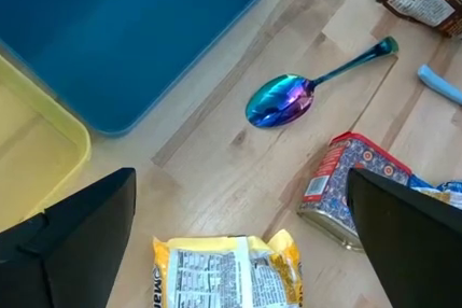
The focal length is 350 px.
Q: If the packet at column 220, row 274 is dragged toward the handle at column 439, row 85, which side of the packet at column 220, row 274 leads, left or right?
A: right
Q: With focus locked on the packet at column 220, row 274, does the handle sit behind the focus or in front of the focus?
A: behind the focus
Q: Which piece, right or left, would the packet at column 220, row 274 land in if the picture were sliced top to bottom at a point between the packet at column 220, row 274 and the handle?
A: left
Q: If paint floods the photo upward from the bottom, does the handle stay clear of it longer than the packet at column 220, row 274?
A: yes
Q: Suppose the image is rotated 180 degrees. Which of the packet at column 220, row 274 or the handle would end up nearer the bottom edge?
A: the handle
